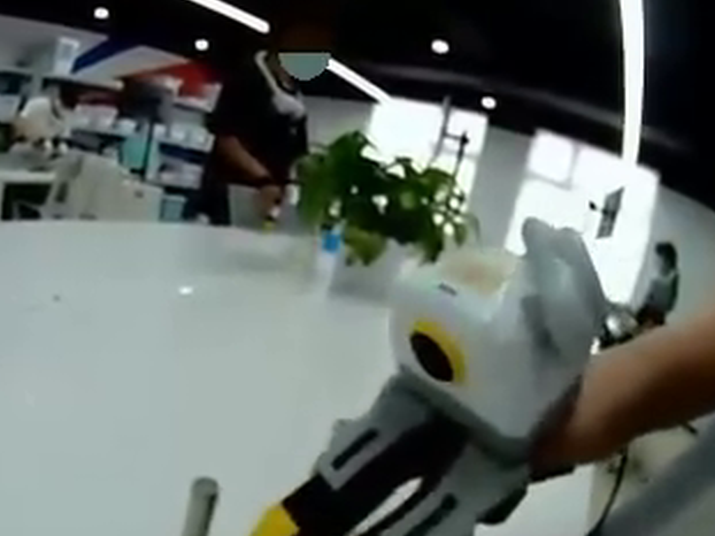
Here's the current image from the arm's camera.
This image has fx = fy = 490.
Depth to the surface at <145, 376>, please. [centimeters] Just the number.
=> 37.6
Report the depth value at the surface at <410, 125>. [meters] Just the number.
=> 5.414
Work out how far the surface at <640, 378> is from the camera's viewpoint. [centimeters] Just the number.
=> 21.5
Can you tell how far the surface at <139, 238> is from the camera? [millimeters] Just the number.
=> 1031
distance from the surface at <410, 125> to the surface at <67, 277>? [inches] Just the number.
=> 204.3
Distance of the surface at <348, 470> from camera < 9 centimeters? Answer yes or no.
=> No
